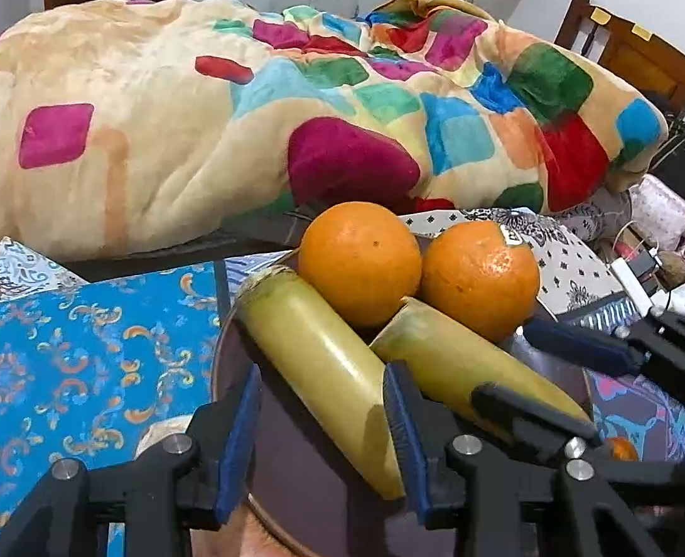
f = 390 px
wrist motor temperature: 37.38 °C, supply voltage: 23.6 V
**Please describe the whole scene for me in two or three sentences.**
A dark round plate holds two oranges and two thick, yellow-green cylindrical pieces that look like cut plant stems. Black and blue gripper fingers reach in from the bottom and right of the view. Behind the plate is a heaped cream blanket with colourful patches, and a blue patterned cloth lies to the left.

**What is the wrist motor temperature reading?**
The wrist motor temperature is 37.38 °C.

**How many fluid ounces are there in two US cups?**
There are 16 US fluid ounces in two US cups.

**Compute the depth of point 486,436 in camera coordinates. [meters]**
0.15 metres

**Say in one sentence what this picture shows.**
Gripper fingers are positioned around a plate of oranges and yellow-green stem-like pieces, with patterned bedding around it.

**which one is more distant point 294,92 or the blue patterned sheet at pixel 41,372**
point 294,92

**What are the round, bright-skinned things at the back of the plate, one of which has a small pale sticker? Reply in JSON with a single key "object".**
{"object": "oranges"}

